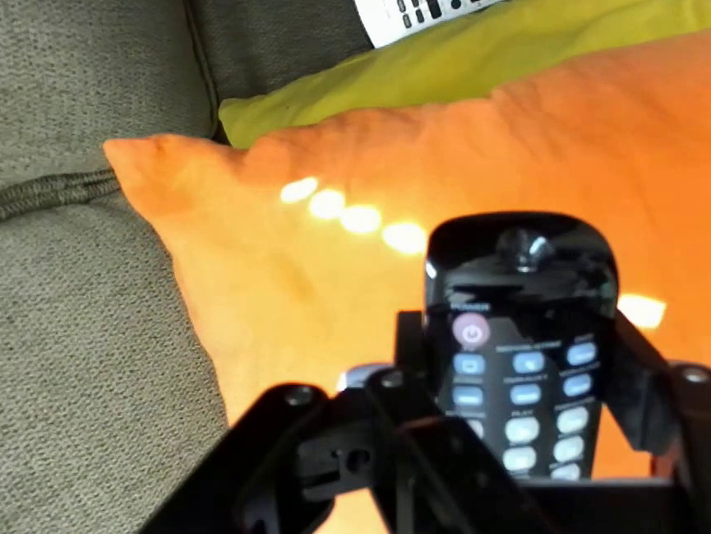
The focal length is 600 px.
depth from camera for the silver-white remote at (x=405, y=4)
0.385 m.
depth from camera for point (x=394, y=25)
0.391 m.
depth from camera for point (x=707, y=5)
0.311 m.
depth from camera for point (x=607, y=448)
0.235 m.
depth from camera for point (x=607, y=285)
0.143 m.
